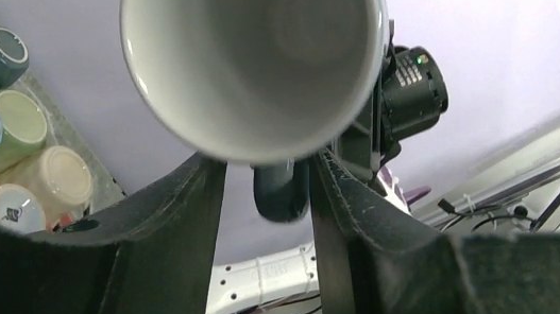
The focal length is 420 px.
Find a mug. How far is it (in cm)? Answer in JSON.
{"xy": [24, 124], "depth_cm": 48.7}
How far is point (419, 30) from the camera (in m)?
0.754
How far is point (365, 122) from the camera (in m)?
0.215
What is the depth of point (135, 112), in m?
0.761
